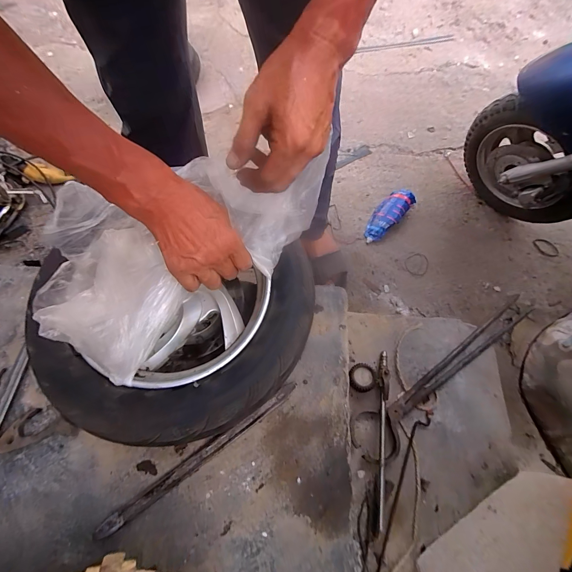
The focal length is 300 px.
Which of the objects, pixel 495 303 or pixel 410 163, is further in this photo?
pixel 410 163

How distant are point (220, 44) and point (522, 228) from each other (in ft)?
4.902

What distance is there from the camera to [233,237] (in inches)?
13.38

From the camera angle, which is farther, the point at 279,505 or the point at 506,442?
the point at 506,442

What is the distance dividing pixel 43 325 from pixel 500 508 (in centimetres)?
66.1

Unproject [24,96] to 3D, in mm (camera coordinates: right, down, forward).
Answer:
(-201, -146, 227)

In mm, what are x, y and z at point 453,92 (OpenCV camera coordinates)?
(730, -845, 1289)

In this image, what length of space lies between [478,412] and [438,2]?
2.153m

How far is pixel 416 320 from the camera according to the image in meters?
0.616

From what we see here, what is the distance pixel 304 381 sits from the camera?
17.30 inches

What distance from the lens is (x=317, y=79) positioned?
0.267m

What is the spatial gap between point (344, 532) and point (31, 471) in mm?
414

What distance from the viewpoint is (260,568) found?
354mm

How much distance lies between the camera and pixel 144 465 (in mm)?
394

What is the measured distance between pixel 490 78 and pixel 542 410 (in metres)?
1.488

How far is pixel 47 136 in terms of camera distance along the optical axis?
0.241m

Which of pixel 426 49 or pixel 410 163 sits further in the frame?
pixel 426 49

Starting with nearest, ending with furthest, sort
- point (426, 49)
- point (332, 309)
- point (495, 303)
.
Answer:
point (332, 309) < point (495, 303) < point (426, 49)

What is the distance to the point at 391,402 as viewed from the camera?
54.5 centimetres

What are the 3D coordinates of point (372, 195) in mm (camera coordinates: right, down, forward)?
(309, -323, 1053)

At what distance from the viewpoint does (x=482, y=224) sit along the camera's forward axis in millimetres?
1038

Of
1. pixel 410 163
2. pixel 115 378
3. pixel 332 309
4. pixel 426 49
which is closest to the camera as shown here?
pixel 115 378

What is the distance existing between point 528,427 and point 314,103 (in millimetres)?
949
